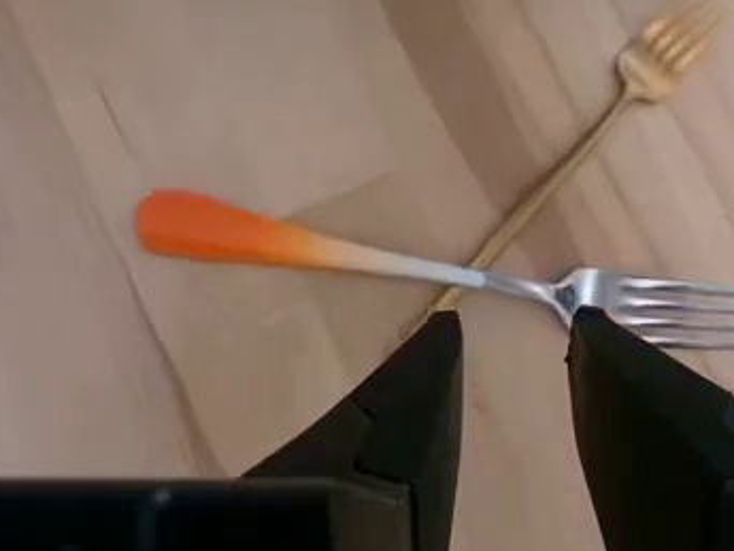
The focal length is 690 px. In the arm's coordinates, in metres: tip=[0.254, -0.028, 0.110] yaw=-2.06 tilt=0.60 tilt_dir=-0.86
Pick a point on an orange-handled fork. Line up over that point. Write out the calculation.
Orange-handled fork: pixel (405, 266)
Going straight down, the gripper lands at: (396, 344)
Error right in the image ≈ 0.002 m
Error up in the image ≈ 0.025 m
Image right, in the arm's axes = (cos(yaw), sin(yaw)) = (cos(-2.06), sin(-2.06)) = (-0.470, -0.883)
Image up, in the arm's axes = (-sin(yaw), cos(yaw)) = (0.883, -0.470)
Move = error right × image right + error up × image up = 0.002 × (-0.470, -0.883) + 0.025 × (0.883, -0.470) = (0.021, -0.014) m
New position = tip + move = (0.254, -0.028) + (0.021, -0.014) = (0.275, -0.042) m
Distance to move = √(0.021² + (-0.014)²) = 0.025 m
Lined up already (within 0.02 m)? 0.025 ≥ 0.02, so no
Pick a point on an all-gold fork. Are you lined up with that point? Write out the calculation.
All-gold fork: pixel (601, 128)
Going straight down, the gripper lands at: (396, 344)
Error right in the image ≈ 0.076 m
Error up in the image ≈ 0.080 m
Image right, in the arm's axes = (cos(yaw), sin(yaw)) = (cos(-2.06), sin(-2.06)) = (-0.470, -0.883)
Image up, in the arm's axes = (-sin(yaw), cos(yaw)) = (0.883, -0.470)
Move = error right × image right + error up × image up = 0.076 × (-0.470, -0.883) + 0.080 × (0.883, -0.470) = (0.035, -0.105) m
New position = tip + move = (0.254, -0.028) + (0.035, -0.105) = (0.289, -0.133) m
Distance to move = √(0.035² + (-0.105)²) = 0.111 m
Lined up (within 0.02 m)? 0.111 ≥ 0.02, so no
